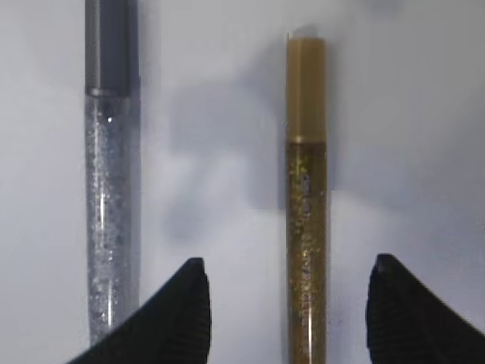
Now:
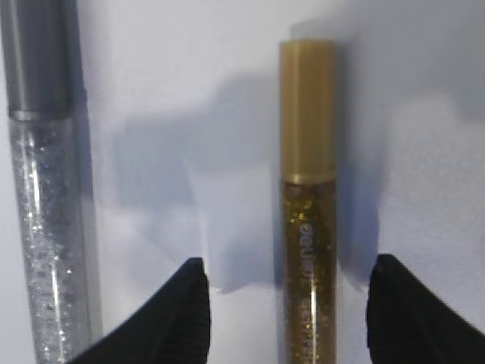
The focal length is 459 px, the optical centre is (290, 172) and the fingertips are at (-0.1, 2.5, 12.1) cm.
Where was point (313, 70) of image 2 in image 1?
[311, 62]
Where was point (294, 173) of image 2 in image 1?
[296, 135]
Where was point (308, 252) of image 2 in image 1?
[305, 196]
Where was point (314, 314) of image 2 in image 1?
[310, 247]
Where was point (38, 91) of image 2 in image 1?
[109, 75]
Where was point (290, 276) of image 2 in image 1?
[292, 217]
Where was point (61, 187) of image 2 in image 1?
[120, 149]
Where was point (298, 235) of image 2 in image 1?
[299, 182]
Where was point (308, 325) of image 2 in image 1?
[305, 254]
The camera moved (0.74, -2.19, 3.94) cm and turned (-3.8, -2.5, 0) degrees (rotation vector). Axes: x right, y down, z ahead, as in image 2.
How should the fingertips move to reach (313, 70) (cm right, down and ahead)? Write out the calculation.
In image 1: (311, 62)
Lens distortion: small
With the camera's turn undone = (311, 62) rotated by (3.8, 2.5, 0) degrees = (332, 29)
Disparity in y = 29 - 70 = -41 px
Pixels from centre = 29 - 172 = -143 px
Depth = (focal length * move down - pixels from centre * move ahead) / disparity = (459 * (-2.19) - (-143) * 3.94) / (-41) = (-1005.21 - (-563.42)) / (-41) = -441.79 / (-41) = 10.8 cm
Right of the camera = (x - centre x) * depth / focal length = (313 - 290) * 10.8 / 459 = 0.5 cm
Down from the camera = (y - centre y) * depth / focal length = (70 - 172) * 10.8 / 459 = -2.4 cm
Offset = (right, down, depth) - fingertips = (0.5, -2.4, 10.8) - (-0.1, 2.5, 12.1) = (0.6, -4.9, -1.3) cm
Between the fingers? no
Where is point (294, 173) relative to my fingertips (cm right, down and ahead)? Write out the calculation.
In image 1: (296, 135)
Lens distortion: small
With the camera's turn undone = (296, 135) rotated by (3.8, 2.5, 0) degrees = (316, 104)
Disparity in y = 104 - 173 = -69 px
Pixels from centre = 104 - 172 = -68 px
Depth = (focal length * move down - pixels from centre * move ahead) / disparity = (459 * (-2.19) - (-68) * 3.94) / (-69) = (-1005.21 - (-267.92)) / (-69) = -737.29 / (-69) = 10.7 cm
Right of the camera = (x - centre x) * depth / focal length = (294 - 290) * 10.7 / 459 = 0.1 cm
Down from the camera = (y - centre y) * depth / focal length = (173 - 172) * 10.7 / 459 = 0.0 cm
Offset = (right, down, depth) - fingertips = (0.1, 0.0, 10.7) - (-0.1, 2.5, 12.1) = (0.2, -2.5, -1.4) cm
Between the fingers? no
